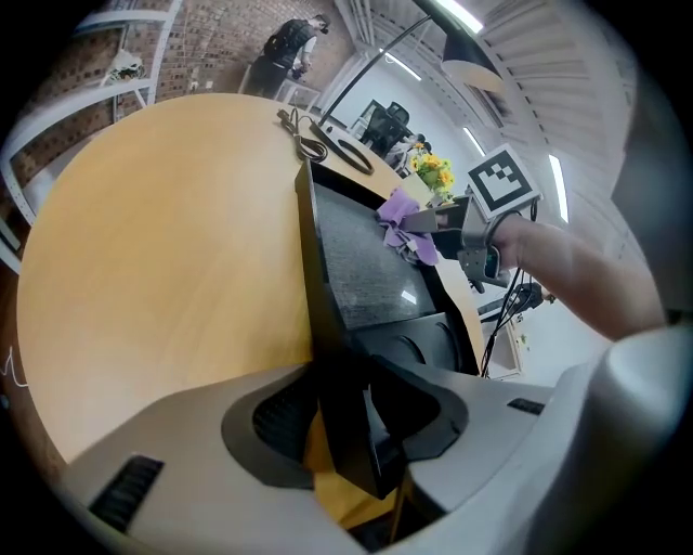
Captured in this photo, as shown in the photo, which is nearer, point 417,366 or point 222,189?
point 417,366

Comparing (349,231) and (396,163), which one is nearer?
(349,231)

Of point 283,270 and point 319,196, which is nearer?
point 283,270

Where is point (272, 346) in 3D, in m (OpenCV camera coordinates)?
(-0.050, 0.048, 0.102)

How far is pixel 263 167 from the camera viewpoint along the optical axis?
0.18 m

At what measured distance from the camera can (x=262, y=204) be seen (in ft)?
0.49

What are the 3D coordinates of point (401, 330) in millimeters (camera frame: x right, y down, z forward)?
(52, 51, 148)

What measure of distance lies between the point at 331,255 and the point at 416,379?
0.12m

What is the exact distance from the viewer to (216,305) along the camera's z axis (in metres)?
0.09

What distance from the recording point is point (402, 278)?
0.21 m

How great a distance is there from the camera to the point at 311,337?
4.75 inches

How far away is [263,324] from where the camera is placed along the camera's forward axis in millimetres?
105

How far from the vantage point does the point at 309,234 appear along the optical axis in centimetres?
14.4

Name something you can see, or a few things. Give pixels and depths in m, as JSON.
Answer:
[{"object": "cloth", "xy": [396, 204], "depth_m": 0.246}]

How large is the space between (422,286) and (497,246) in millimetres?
113

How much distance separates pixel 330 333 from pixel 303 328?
0.076ft

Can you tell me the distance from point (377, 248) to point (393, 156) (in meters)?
2.15

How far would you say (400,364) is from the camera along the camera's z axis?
0.289 ft
